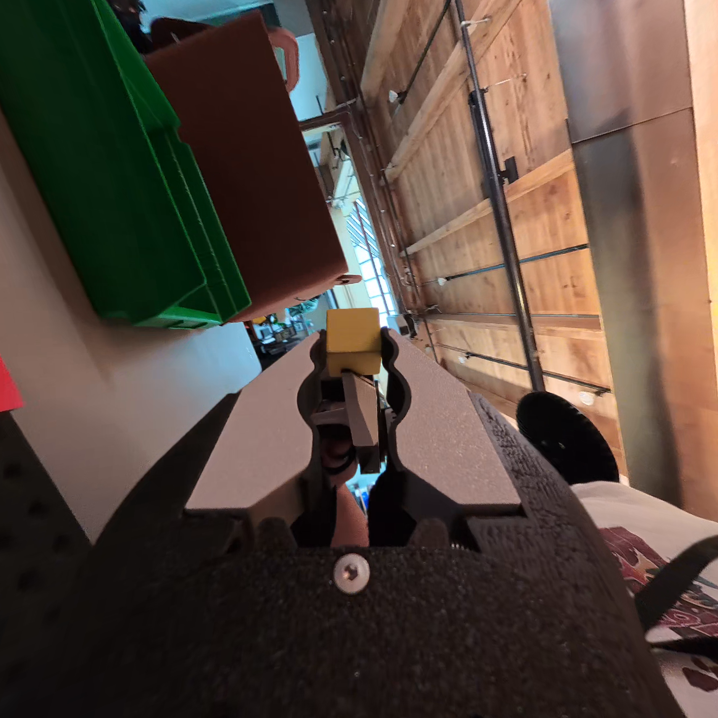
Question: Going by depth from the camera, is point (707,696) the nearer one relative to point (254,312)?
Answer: yep

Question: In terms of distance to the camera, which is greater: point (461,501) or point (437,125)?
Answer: The farther one is point (437,125).

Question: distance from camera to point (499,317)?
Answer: It's about 3673 mm away.

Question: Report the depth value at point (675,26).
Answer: It's roughly 1140 mm from the lens.

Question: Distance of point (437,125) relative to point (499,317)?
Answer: The distance is about 2409 mm.

